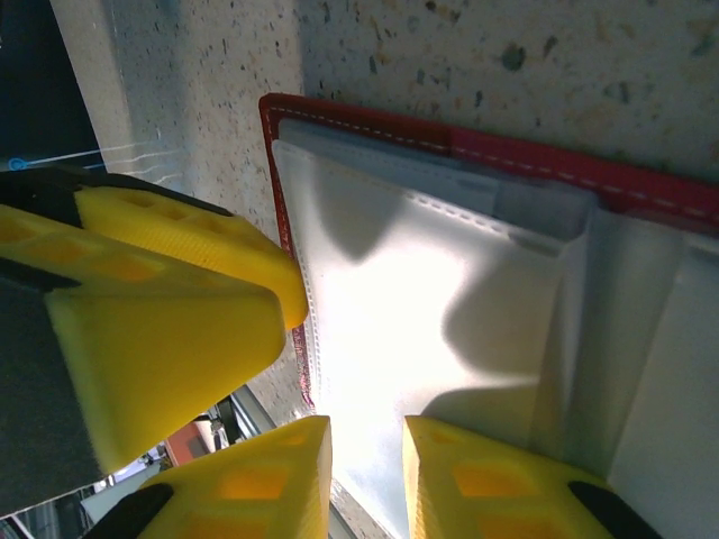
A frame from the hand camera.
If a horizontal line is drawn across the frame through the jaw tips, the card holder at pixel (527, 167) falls above it.
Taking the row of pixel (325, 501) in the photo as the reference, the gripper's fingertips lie above it.
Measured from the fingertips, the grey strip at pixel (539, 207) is 6.0 cm away.
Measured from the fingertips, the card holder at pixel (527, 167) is 6.3 cm away.
